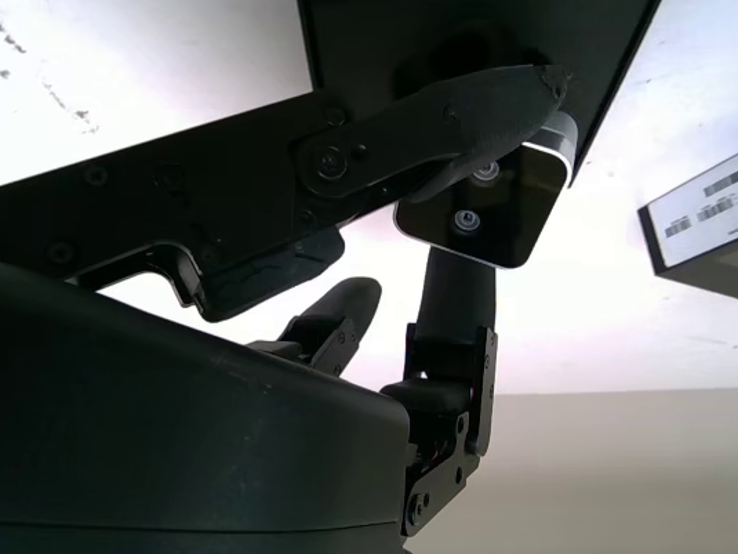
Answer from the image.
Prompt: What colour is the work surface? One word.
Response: White

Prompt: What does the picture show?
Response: A black robotic hand reaches over a white surface toward a dark, rounded-square object with a silvery edge, with a labelled box off to the right.

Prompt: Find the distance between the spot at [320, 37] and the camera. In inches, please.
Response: 5.3

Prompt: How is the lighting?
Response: Bright, with overexposed areas and dark shadows

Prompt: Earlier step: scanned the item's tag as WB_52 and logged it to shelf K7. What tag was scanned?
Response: The scanned tag was WB_52.

